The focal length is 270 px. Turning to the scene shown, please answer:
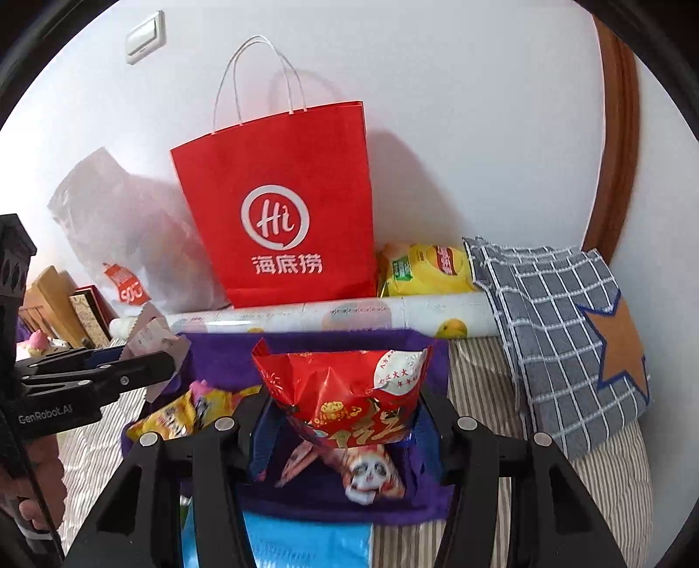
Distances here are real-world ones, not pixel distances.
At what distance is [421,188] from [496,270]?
174mm

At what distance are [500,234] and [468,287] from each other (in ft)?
0.474

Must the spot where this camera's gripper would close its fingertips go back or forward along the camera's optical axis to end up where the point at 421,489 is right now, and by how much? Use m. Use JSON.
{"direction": "forward", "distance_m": 0.050}

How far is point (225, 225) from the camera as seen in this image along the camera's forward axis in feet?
0.986

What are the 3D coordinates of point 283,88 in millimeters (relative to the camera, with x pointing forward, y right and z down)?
(275, -84, -296)

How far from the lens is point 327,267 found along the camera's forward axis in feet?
1.079

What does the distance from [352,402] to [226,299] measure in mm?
398

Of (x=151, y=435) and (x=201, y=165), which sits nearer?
(x=151, y=435)

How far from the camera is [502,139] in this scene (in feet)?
0.973

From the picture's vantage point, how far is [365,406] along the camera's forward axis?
8.0 cm

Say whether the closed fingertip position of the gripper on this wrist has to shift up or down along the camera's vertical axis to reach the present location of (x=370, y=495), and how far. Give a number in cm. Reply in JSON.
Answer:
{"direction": "down", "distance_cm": 12.3}

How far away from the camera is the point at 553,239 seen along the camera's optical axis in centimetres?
39.1

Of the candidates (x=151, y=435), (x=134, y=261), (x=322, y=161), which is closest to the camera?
(x=151, y=435)

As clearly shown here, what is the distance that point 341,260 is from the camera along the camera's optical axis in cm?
32.0

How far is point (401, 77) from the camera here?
25.9cm

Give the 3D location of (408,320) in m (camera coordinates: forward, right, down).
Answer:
(0.311, 0.074, 0.020)

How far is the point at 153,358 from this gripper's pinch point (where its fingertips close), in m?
0.116

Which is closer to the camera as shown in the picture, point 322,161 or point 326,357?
point 326,357

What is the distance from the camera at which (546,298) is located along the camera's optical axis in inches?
11.42

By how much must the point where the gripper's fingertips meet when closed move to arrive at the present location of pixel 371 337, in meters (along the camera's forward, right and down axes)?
(0.180, 0.029, 0.002)

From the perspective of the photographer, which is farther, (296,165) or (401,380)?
(296,165)

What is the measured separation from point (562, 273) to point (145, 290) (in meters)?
0.633

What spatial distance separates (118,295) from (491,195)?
2.129 feet

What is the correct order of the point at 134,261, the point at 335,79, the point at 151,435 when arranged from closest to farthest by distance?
1. the point at 151,435
2. the point at 335,79
3. the point at 134,261

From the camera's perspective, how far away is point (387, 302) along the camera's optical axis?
0.324 meters

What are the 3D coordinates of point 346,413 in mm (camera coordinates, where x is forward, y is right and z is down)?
(80, 0, 35)

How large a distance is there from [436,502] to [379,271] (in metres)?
0.301
